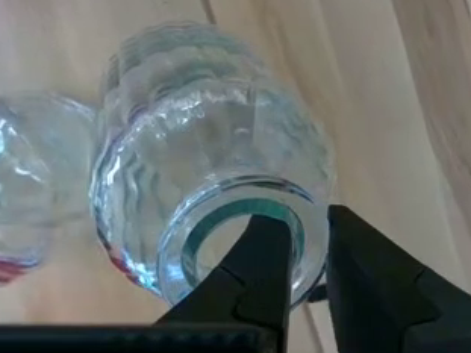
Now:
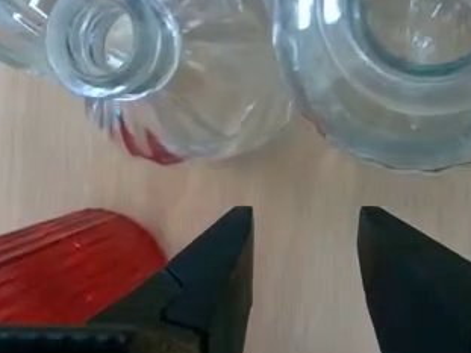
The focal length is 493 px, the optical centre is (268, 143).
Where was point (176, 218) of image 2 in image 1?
[57, 320]
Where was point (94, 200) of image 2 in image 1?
out of view
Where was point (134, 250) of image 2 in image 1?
out of view
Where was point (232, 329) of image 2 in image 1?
on the gripper
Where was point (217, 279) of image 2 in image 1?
on the gripper
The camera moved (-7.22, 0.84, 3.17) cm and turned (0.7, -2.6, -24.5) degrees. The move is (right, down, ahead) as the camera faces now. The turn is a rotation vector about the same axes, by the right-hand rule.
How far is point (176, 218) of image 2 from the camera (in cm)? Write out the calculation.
Same point in image 1: (57, 320)
Lens distortion: small
With the camera's turn undone = (57, 320) rotated by (-0.7, 2.6, 24.5) degrees = (28, 226)
Parallax in x = 28 - 176 = -148 px
Pixels from centre = 28 - 268 = -240 px
Depth = (focal length · move right - pixels from centre · move ahead) / parallax = (493 · (-7.22) - (-240) · 3.17) / (-148) = (-3559.46 - (-760.8)) / (-148) = -2798.66 / (-148) = 18.9 cm
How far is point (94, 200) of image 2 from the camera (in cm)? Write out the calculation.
Same point in image 1: out of view, so can't triangulate
Estimated depth ≈ 19.4 cm
